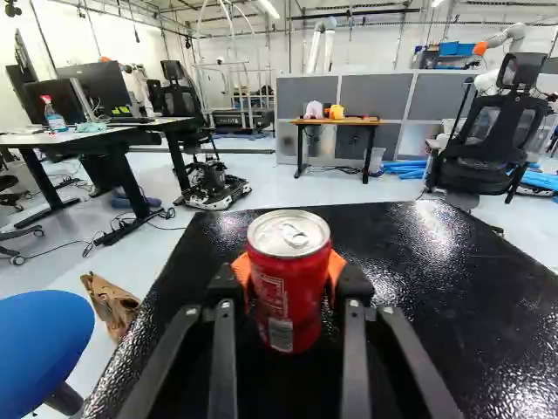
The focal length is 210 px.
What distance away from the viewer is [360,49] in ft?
19.647

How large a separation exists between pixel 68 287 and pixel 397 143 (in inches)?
139.48

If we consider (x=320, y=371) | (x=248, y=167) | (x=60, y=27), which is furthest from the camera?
(x=60, y=27)

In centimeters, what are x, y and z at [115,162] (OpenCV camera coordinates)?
(-125.3, -41.2, 149.5)

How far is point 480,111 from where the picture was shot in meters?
1.269

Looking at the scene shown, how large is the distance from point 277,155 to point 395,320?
3.363 m

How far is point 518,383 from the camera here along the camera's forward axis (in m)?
0.144

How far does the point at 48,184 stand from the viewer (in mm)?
2048

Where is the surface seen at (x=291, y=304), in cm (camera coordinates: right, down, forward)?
(0.2, 5.5, 13.7)

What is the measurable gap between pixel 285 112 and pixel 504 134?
2.242m

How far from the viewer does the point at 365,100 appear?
2.550m

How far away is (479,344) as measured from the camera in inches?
6.73

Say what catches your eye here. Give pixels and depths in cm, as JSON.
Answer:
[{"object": "upright red can", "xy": [290, 284], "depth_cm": 12.7}]

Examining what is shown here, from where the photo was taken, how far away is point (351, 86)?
2471 mm

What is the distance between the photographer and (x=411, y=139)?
2.754 meters

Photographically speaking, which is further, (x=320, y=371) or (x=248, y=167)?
(x=248, y=167)

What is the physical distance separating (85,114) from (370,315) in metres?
2.334

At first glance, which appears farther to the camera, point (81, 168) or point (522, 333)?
point (81, 168)
